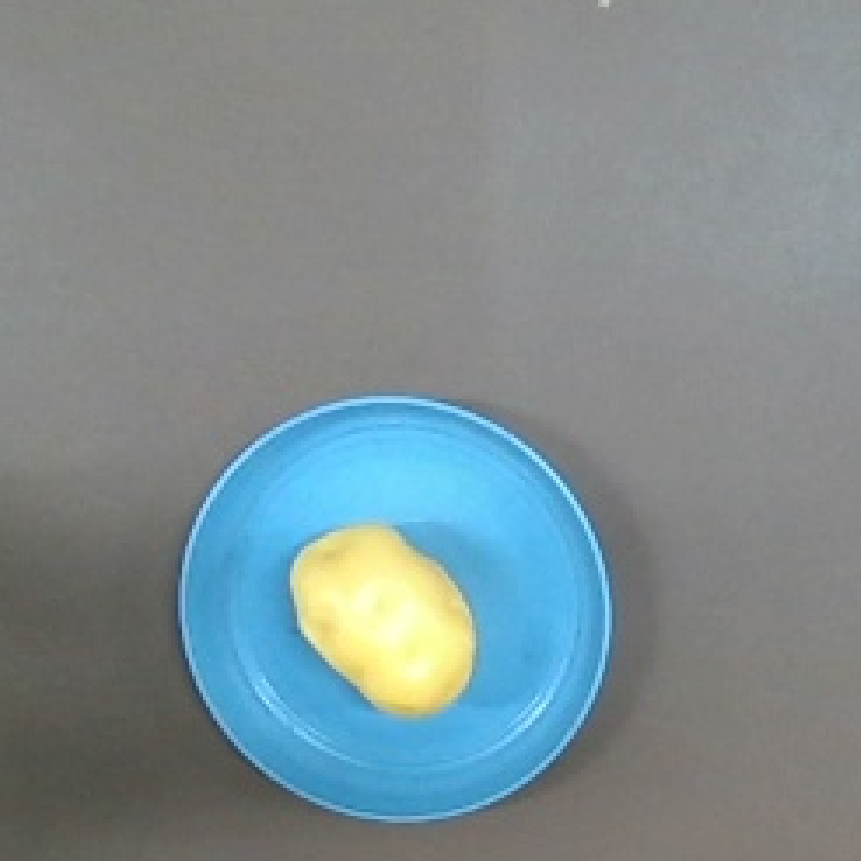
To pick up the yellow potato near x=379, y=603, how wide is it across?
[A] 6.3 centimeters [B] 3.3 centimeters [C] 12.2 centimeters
[A]
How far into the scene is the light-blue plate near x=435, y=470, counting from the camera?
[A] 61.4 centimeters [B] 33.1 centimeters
[A]
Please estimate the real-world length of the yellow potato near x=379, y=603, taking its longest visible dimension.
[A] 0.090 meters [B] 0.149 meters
[A]
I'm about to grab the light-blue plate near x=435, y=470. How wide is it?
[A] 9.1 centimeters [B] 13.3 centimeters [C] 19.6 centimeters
[C]
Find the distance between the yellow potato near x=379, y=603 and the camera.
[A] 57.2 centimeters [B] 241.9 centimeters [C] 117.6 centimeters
[A]
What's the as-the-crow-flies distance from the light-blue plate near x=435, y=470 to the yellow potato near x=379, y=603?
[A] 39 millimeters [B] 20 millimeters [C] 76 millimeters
[C]
